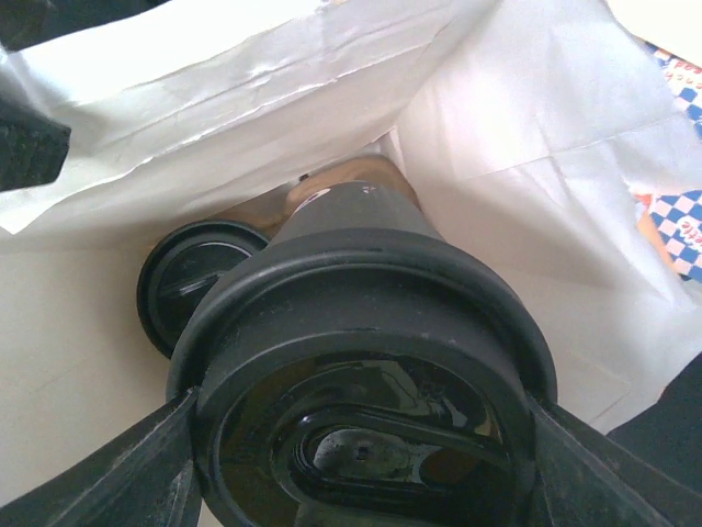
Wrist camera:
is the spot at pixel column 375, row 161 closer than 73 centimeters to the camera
Yes.
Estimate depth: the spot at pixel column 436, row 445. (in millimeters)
I'd estimate 86 millimeters.
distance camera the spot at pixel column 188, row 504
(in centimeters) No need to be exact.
It's 8 centimeters away.
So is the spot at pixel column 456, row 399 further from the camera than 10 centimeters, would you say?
No.
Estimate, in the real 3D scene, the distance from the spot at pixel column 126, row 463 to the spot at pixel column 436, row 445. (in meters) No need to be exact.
I'd say 0.06 meters.
